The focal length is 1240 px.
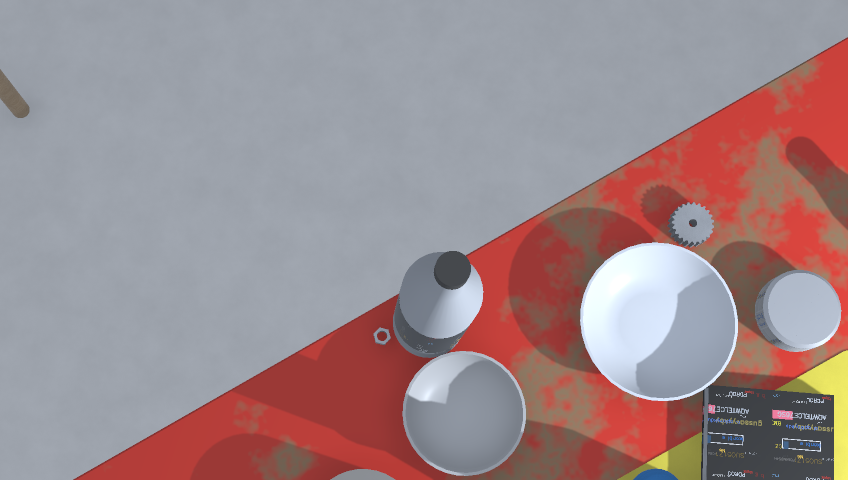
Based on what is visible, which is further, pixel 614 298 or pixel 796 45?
pixel 796 45

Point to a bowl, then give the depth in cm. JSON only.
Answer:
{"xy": [464, 413], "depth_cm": 130.1}

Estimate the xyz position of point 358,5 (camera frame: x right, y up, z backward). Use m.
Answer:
(-0.111, 0.397, -2.101)

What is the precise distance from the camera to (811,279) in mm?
1325

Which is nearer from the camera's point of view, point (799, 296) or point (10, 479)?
point (799, 296)

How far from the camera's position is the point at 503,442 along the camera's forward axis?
1.28 meters

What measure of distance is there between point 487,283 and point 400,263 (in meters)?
0.68

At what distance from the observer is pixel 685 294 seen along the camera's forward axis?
1.34 meters

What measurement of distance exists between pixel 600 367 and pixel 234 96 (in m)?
0.98

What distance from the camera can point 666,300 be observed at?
1341 millimetres

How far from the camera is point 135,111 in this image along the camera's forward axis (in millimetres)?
2036

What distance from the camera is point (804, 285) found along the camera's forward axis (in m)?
1.32

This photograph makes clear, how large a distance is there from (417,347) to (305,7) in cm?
99.4

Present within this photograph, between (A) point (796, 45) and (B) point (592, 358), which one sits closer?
(B) point (592, 358)

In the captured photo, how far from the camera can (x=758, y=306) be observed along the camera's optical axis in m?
1.33

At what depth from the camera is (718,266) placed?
1.36 meters

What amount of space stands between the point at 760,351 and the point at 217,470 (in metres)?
0.59

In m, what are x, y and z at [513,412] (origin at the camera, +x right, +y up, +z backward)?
(0.093, -0.179, -1.289)
